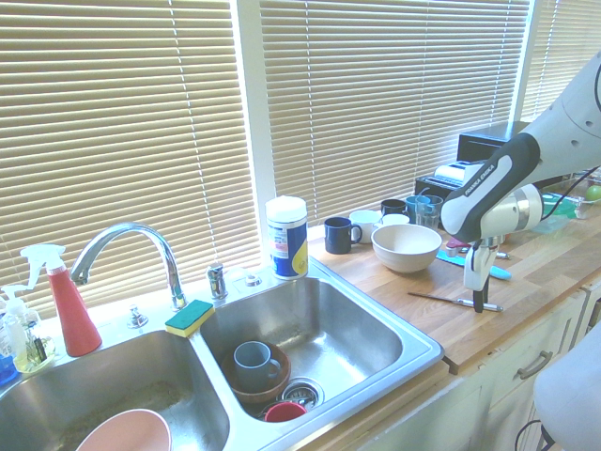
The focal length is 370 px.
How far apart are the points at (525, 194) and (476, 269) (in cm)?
17.4
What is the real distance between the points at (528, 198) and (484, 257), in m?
0.152
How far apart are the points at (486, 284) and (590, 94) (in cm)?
53.3
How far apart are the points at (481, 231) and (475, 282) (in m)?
0.147
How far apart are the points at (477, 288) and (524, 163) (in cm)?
32.8
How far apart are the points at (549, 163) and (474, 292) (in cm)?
40.0
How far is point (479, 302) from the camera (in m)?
0.835
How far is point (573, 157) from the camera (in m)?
0.489
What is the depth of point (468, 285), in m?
0.768
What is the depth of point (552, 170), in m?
0.514
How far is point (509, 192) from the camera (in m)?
0.570
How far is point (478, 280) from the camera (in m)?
0.754
